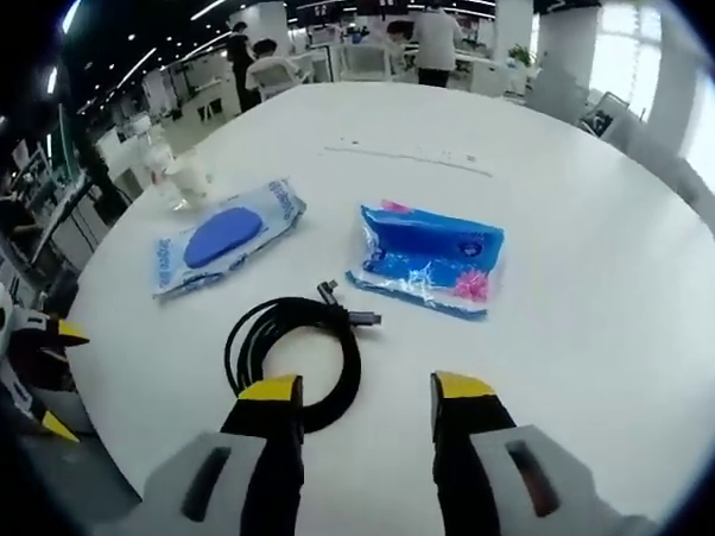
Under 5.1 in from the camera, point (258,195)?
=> no
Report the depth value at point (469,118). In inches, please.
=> 19.1
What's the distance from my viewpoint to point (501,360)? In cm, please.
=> 16.7
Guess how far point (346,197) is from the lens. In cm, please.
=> 30.9
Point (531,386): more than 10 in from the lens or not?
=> no
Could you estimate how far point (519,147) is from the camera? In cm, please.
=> 38.8
